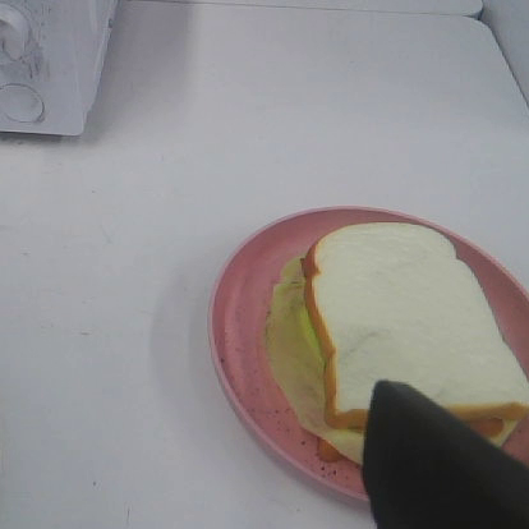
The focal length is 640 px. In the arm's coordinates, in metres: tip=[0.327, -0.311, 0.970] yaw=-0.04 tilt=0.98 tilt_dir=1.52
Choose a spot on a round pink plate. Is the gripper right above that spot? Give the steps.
Round pink plate: at (238, 325)
Where the gripper would land: below the picture
Error right in the picture ~ 0.047 m
Error up in the picture ~ 0.161 m
Picture right, in the arm's axes = (cos(yaw), sin(yaw)) = (cos(-0.04), sin(-0.04)) = (0.999, -0.040)
Picture up, in the arm's axes = (-sin(yaw), cos(yaw)) = (0.040, 0.999)
Move = error right * picture right + error up * picture up = 0.047 * (0.999, -0.040) + 0.161 * (0.040, 0.999) = (0.053, 0.159) m
New position = tip + move = (0.327, -0.311) + (0.053, 0.159) = (0.380, -0.152) m
Distance to move = sqrt(0.053**2 + 0.159**2) = 0.168 m
Lined up (within 0.02 m)? 0.168 >= 0.02, so no
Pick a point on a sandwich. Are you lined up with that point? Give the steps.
Sandwich: at (408, 325)
Where the gripper would land: below the picture
Error right in the picture ~ 0.136 m
Error up in the picture ~ 0.135 m
Picture right, in the arm's axes = (cos(yaw), sin(yaw)) = (cos(-0.04), sin(-0.04)) = (0.999, -0.040)
Picture up, in the arm's axes = (-sin(yaw), cos(yaw)) = (0.040, 0.999)
Move = error right * picture right + error up * picture up = 0.136 * (0.999, -0.040) + 0.135 * (0.040, 0.999) = (0.141, 0.129) m
New position = tip + move = (0.327, -0.311) + (0.141, 0.129) = (0.468, -0.182) m
Distance to move = sqrt(0.141**2 + 0.129**2) = 0.191 m
Lined up (within 0.02 m)? 0.191 >= 0.02, so no
